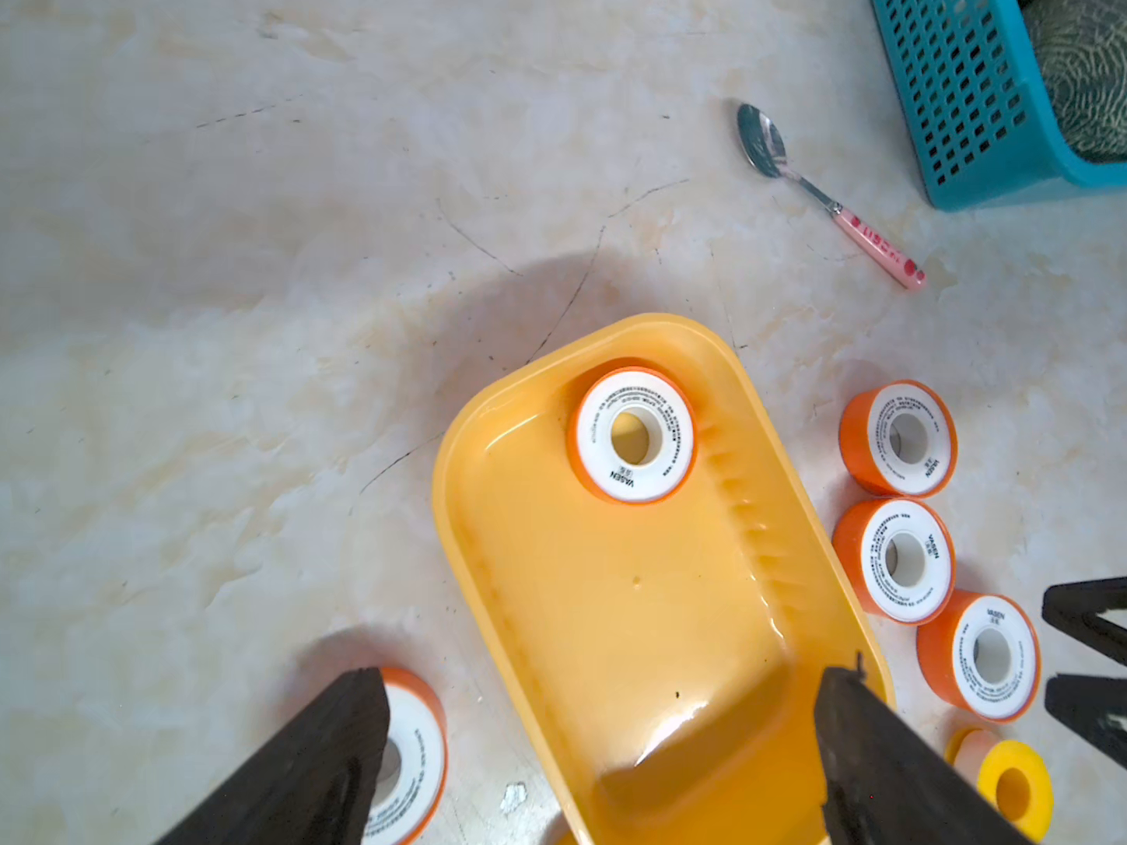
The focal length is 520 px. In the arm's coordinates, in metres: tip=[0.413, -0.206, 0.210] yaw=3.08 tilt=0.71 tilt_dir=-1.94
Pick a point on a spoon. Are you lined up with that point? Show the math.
Spoon: at (756, 127)
Spot straight below the gripper: (498, 587)
Error right in the image ≈ 0.159 m
Error up in the image ≈ 0.269 m
Image right, in the arm's axes = (cos(yaw), sin(yaw)) = (cos(3.08), sin(3.08)) = (-0.998, 0.062)
Image up, in the arm's axes = (-sin(yaw), cos(yaw)) = (-0.062, -0.998)
Move = error right * image right + error up * image up = 0.159 * (-0.998, 0.062) + 0.269 * (-0.062, -0.998) = (-0.175, -0.259) m
Goal = tip + move = (0.413, -0.206) + (-0.175, -0.259) = (0.238, -0.465) m
Length of the move = sqrt((-0.175)^2 + (-0.259)^2) = 0.313 m
Lined up (within 0.02 m)? 0.313 >= 0.02, so no
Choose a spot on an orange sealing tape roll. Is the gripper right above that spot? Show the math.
Orange sealing tape roll: at (979, 643)
Spot straight below the gripper: (498, 587)
Error right in the image ≈ 0.302 m
Error up in the image ≈ -0.040 m
Image right, in the arm's axes = (cos(yaw), sin(yaw)) = (cos(3.08), sin(3.08)) = (-0.998, 0.062)
Image up, in the arm's axes = (-sin(yaw), cos(yaw)) = (-0.062, -0.998)
Move = error right * image right + error up * image up = 0.302 * (-0.998, 0.062) + (-0.040) * (-0.062, -0.998) = (-0.299, 0.059) m
Goal = tip + move = (0.413, -0.206) + (-0.299, 0.059) = (0.114, -0.147) m
Length of the move = sqrt((-0.299)^2 + 0.059^2) = 0.305 m
Lined up (within 0.02 m)? 0.305 >= 0.02, so no
